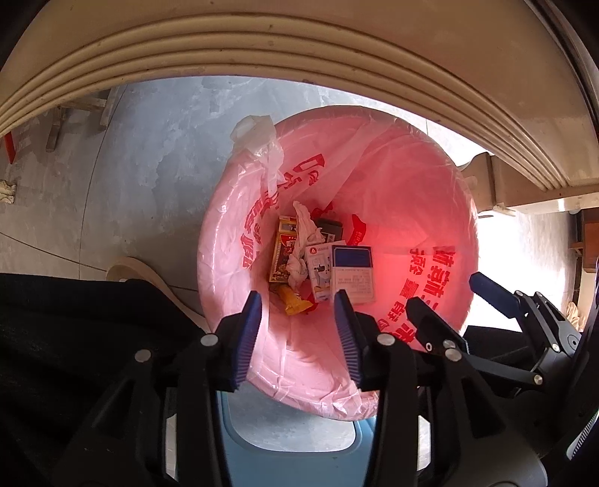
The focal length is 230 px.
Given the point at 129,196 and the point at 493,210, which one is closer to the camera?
the point at 493,210

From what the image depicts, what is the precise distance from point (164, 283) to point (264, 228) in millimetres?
237

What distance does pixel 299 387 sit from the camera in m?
0.159

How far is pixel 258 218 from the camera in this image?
26.4 centimetres

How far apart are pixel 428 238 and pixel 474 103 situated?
20.6cm

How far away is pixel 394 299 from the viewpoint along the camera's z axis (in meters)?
0.282

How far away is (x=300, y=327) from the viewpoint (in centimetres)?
29.9

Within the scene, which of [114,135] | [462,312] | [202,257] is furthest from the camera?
[114,135]

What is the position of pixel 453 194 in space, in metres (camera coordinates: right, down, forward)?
(0.151, -0.045, 0.187)

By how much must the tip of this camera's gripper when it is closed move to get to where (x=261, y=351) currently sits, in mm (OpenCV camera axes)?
(-31, 55, 39)

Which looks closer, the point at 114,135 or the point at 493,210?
the point at 493,210

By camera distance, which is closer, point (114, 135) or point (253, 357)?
point (253, 357)

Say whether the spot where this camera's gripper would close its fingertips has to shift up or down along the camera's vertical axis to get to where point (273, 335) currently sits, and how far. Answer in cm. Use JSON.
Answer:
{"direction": "down", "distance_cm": 6.3}

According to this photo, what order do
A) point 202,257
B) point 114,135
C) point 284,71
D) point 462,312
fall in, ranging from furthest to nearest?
1. point 114,135
2. point 462,312
3. point 202,257
4. point 284,71

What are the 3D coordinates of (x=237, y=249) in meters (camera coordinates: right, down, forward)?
(-0.053, 0.008, 0.194)

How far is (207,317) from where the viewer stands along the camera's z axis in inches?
5.35

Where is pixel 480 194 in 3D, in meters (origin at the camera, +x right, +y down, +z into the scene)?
(0.201, -0.052, 0.195)

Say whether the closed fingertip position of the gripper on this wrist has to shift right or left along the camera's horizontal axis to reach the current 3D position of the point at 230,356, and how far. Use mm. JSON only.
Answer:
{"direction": "left", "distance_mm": 24}

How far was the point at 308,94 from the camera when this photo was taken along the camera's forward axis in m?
0.435

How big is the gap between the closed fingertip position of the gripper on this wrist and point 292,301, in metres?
0.211

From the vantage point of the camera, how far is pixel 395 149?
0.189 m

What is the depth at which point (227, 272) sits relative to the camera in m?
0.162

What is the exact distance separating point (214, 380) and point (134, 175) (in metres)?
0.474

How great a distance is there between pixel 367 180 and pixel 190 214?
314mm

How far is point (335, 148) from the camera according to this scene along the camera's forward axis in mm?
203

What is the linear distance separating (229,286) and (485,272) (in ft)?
2.336

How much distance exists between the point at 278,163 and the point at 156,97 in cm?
46.4
